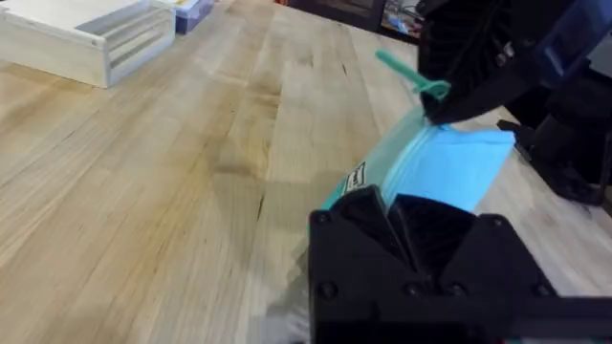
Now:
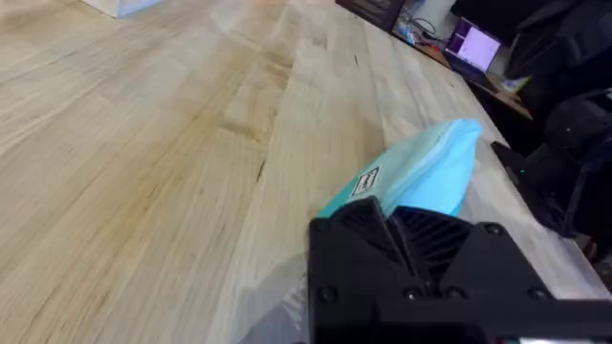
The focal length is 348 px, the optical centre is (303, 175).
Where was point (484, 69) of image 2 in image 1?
hidden
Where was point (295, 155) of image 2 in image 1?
[292, 183]
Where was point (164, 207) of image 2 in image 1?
[172, 264]
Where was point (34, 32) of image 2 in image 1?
[36, 122]
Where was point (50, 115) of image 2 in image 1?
[58, 198]
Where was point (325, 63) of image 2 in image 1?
[313, 81]
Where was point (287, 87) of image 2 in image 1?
[277, 115]
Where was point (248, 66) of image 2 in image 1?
[237, 104]
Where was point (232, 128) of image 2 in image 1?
[228, 170]
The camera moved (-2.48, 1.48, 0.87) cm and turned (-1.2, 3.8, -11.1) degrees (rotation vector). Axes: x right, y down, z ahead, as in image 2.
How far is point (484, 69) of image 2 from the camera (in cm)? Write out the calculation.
Same point in image 1: hidden, so can't triangulate
Depth by eye ~ 200.9 cm
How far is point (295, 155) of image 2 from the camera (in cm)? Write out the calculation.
Same point in image 1: (292, 183)
Lens distortion: small
With the camera's turn undone = (292, 183) rotated by (1.2, -3.8, 11.1) degrees = (268, 171)
Shift in x = 268 - 295 = -27 px
Pixels from centre = 268 - 303 = -35 px
Depth = (focal length * move right - pixels from centre * move ahead) / shift = (348 * (-2.48) - (-35) * 0.87) / (-27) = (-863.04 - (-30.45)) / (-27) = -832.59 / (-27) = 30.8 cm
